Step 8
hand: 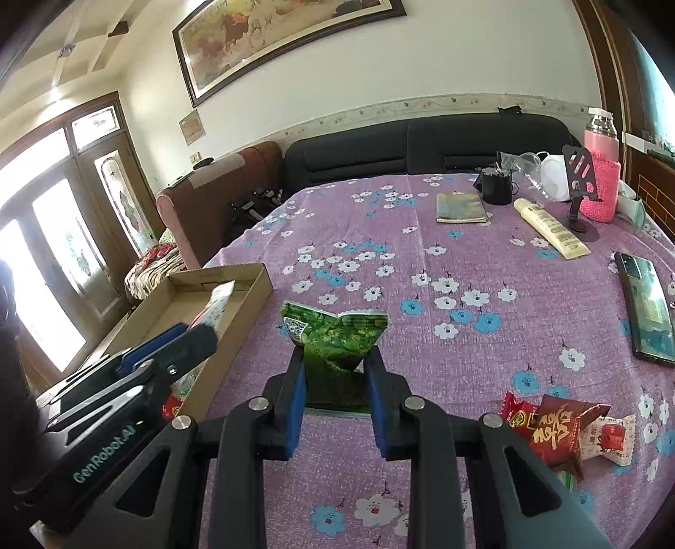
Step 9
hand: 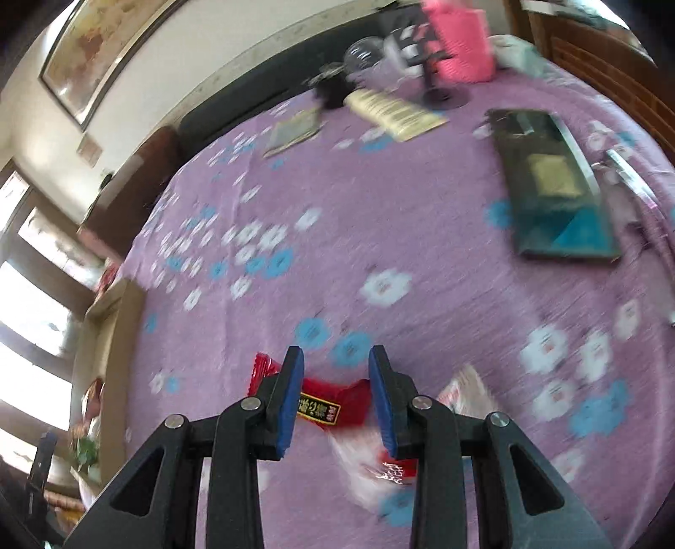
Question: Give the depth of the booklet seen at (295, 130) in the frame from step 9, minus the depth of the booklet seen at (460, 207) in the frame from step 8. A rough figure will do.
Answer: -2 inches

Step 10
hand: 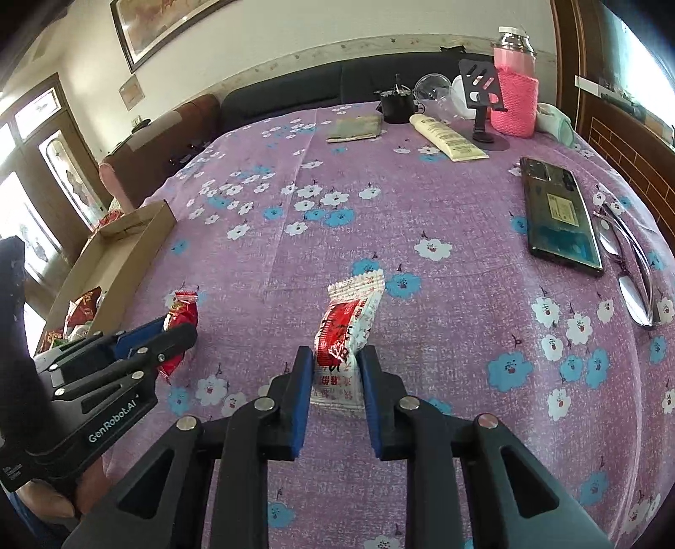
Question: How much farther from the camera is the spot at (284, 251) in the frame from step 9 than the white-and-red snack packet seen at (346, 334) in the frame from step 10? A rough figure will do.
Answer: 3 inches

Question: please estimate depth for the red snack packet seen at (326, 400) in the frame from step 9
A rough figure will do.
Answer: About 4 inches

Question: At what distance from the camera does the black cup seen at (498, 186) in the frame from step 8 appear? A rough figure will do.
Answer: About 14 inches

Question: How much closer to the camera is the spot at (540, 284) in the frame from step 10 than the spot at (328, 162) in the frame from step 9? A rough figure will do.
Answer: 4 inches

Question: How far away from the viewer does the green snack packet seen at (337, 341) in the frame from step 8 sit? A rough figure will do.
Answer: About 4 inches

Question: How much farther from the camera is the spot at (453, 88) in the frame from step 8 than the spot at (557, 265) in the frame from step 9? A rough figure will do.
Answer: 38 inches

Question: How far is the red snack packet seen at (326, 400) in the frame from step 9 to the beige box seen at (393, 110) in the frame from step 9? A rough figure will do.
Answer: About 10 inches

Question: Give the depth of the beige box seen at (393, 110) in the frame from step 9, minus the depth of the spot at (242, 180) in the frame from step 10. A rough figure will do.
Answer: -4 inches

